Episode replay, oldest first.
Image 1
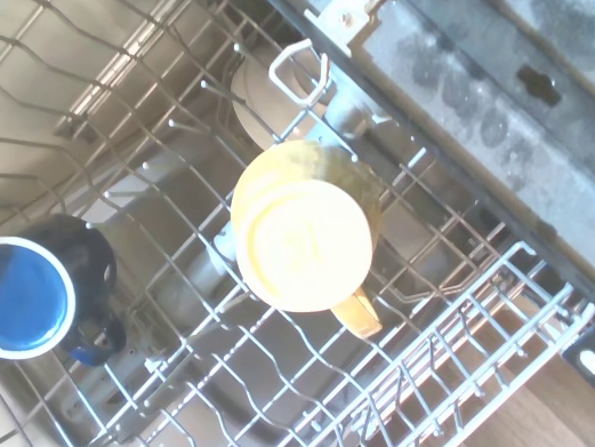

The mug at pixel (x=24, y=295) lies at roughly 18.7 inches from the camera.
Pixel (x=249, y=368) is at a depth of 22.8 inches.
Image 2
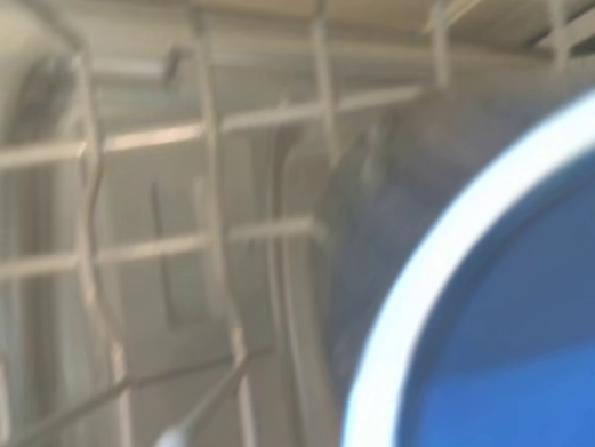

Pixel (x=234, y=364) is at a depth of 11.1 inches.
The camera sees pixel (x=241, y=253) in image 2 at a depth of 11.3 inches.
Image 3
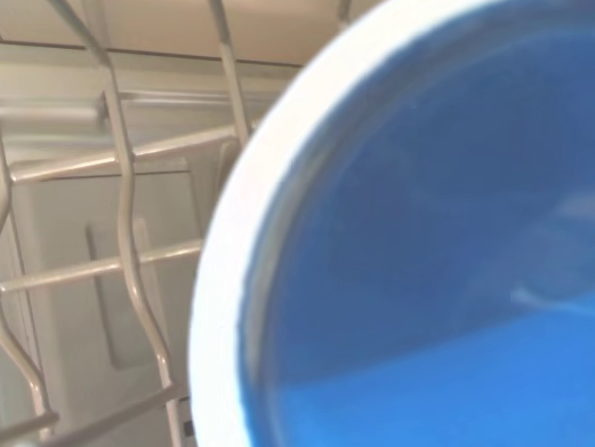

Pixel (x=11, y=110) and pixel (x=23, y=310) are 3.0 inches apart.
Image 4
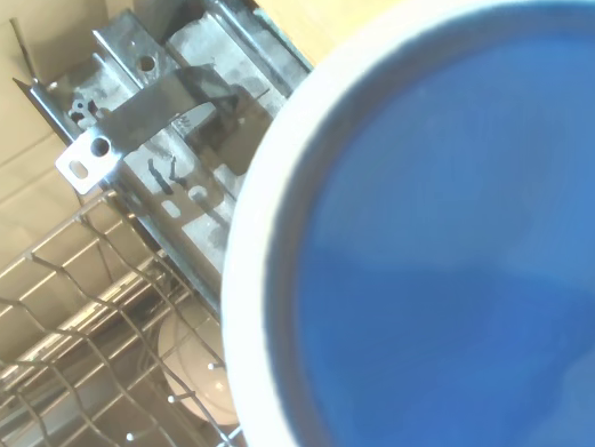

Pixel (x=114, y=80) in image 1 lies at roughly 22.6 inches from the camera.
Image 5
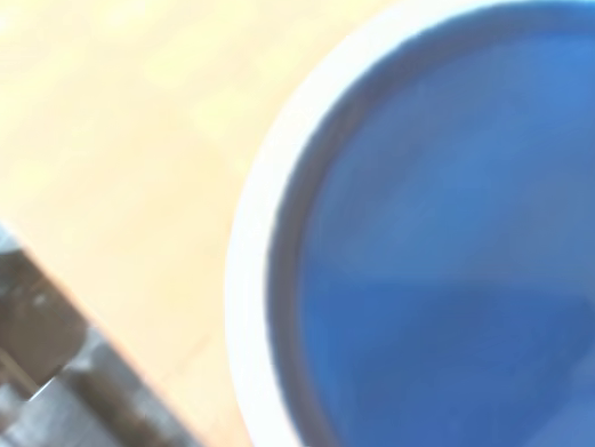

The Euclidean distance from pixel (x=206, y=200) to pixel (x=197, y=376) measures 1.8 inches.
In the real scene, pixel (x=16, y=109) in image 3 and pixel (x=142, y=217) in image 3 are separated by 2.4 inches, point to point.
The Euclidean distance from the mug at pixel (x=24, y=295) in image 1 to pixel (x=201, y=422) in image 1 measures 7.6 inches.
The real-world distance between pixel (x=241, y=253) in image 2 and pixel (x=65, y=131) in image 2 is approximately 3.3 inches.
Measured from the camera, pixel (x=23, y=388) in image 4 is 22.3 inches away.
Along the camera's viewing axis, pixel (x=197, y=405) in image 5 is 6.7 inches out.
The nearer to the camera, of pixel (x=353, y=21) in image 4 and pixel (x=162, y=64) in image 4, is pixel (x=353, y=21) in image 4.
